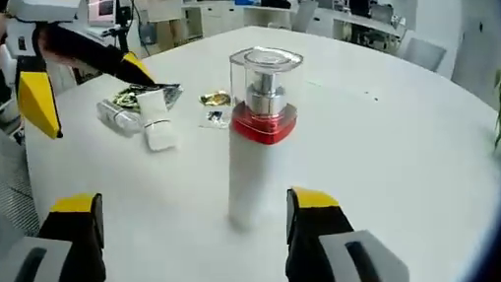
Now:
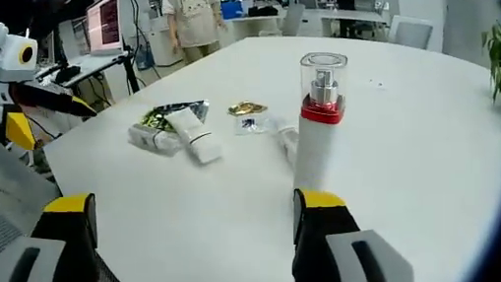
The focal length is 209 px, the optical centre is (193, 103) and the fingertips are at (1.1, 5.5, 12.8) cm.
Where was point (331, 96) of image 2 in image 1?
[272, 106]
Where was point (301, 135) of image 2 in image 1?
[231, 146]
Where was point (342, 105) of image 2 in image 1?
[290, 118]
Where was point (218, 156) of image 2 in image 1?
[170, 145]
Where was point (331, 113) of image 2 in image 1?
[266, 130]
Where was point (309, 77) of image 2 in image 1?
[245, 77]
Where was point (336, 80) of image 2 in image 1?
[282, 86]
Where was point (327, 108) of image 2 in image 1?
[263, 122]
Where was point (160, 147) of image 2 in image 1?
[120, 126]
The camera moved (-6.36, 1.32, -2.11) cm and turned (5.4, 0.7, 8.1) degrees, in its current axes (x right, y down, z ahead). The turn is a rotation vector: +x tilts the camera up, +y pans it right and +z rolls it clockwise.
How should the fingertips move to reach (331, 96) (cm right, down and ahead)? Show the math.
Same point in image 1: (272, 106)
Lens distortion: too large to triangulate
Depth by eye ≈ 13.8 cm
Right of the camera ≈ 10.8 cm
Down from the camera ≈ -0.5 cm
Offset = (right, down, depth) - fingertips = (10.8, -0.5, 13.8) - (1.1, 5.5, 12.8) = (9.7, -6.0, 1.0) cm
Between the fingers? no
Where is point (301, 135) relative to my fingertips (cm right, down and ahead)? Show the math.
Same point in image 1: (231, 146)
Lens distortion: too large to triangulate
Depth by eye ≈ 16.7 cm
Right of the camera ≈ 9.6 cm
Down from the camera ≈ 2.9 cm
Offset = (right, down, depth) - fingertips = (9.6, 2.9, 16.7) - (1.1, 5.5, 12.8) = (8.5, -2.6, 3.9) cm
Between the fingers? no
